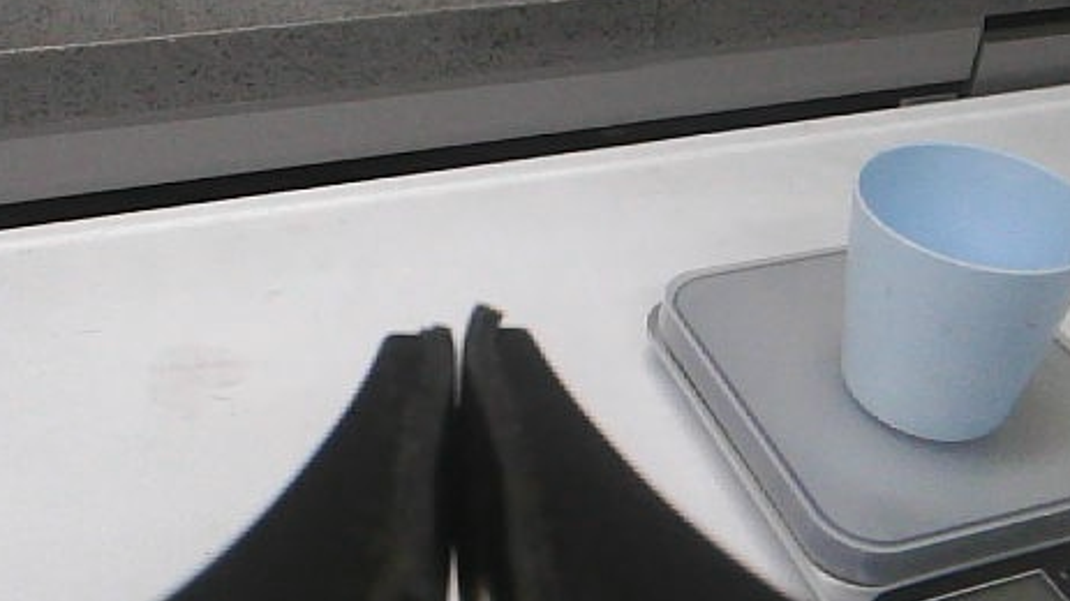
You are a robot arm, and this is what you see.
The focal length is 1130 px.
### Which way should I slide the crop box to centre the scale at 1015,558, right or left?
right

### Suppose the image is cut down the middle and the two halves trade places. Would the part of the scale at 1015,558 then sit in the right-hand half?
no

